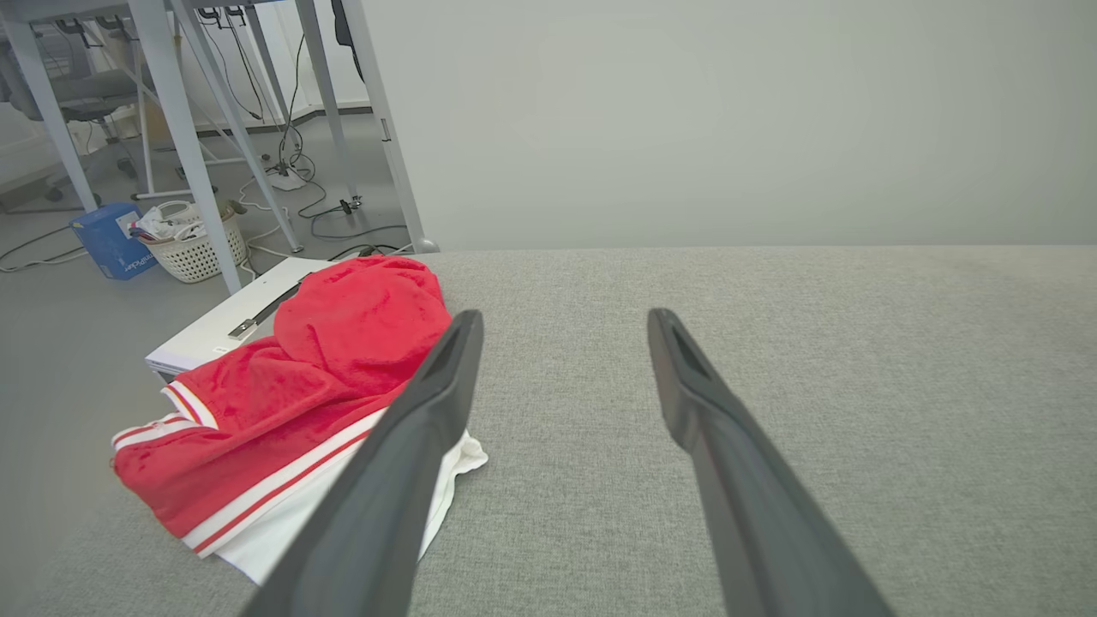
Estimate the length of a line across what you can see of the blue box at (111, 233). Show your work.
True size ≈ 21.3 cm
Edges: (99, 208), (133, 276)
Size in pixels = sqrt((133 - 99)^2 + (276 - 208)^2) = 76 px
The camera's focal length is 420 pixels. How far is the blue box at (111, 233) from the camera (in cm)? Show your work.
Depth = focal length * true size / size in pixels = 420 * 21.3 / 76 = 117.7 cm
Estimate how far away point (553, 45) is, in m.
0.549
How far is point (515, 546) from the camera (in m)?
0.215
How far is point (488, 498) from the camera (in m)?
0.236
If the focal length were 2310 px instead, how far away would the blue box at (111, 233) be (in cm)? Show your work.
Depth = focal length * true size / size in pixels = 2310 * 21.3 / 76 = 647.4 cm
